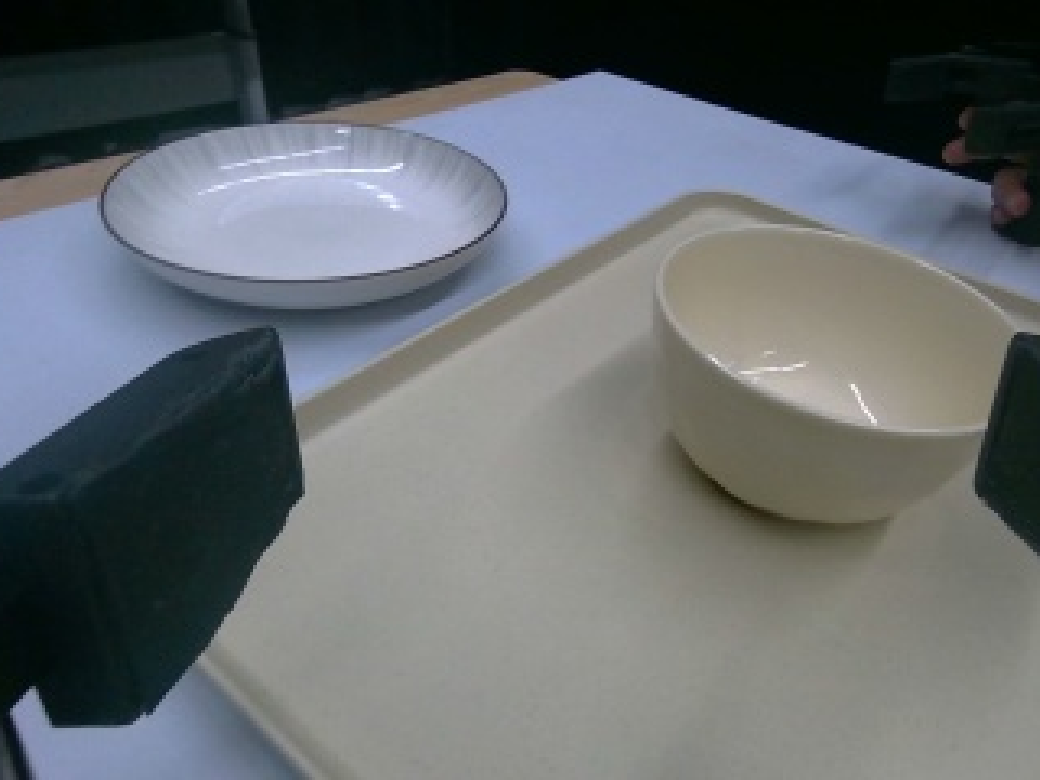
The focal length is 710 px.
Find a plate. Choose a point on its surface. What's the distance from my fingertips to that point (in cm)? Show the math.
Where the fingertips would meet: at (652, 430), depth ≈ 11.2 cm
Plate: at (287, 216), depth ≈ 36.6 cm
Ahead = object depth − fingertip depth = 36.6 − 11.2 = 25.4 cm
Right of the fingertips ≈ -16.6 cm
Down from the fingertips ≈ -9.7 cm
Total distance = √(ahead² + right² + down²) = √(25.4² + (-16.6)² + (-9.7)²) = 31.9 cm
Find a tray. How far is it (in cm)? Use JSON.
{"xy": [528, 612], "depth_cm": 19.8}
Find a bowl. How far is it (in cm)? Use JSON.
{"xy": [833, 346], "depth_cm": 28.2}
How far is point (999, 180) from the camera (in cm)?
44.6
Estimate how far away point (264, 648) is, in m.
0.180
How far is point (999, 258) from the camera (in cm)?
43.5
